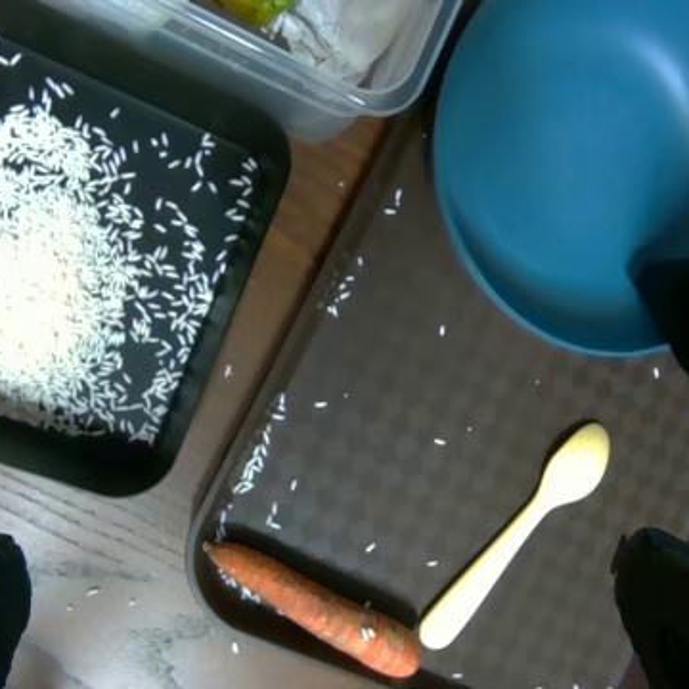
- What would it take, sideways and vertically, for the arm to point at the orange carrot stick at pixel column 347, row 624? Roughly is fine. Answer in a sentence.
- Move 1 inch right and 8 inches down to align with the orange carrot stick at pixel column 347, row 624.
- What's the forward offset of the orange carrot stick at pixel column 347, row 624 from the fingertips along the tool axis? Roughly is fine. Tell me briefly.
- Around 6 inches to go.
